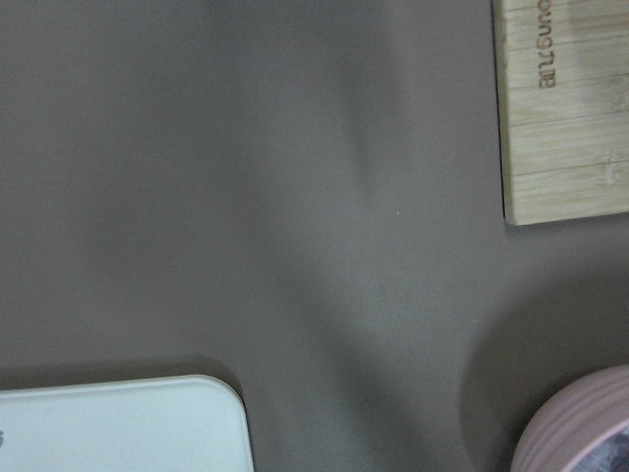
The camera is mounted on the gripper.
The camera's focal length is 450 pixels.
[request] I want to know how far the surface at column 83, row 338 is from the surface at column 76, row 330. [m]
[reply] Looks like 0.007 metres.
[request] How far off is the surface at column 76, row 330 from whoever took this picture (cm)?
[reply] Roughly 32.2 centimetres.
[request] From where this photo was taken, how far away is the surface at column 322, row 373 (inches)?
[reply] 12.9 inches.
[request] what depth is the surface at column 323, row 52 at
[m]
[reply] I'd say 0.279 metres.
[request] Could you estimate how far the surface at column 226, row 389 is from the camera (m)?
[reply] Its depth is about 0.320 metres.
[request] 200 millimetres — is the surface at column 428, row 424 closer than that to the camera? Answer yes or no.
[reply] No
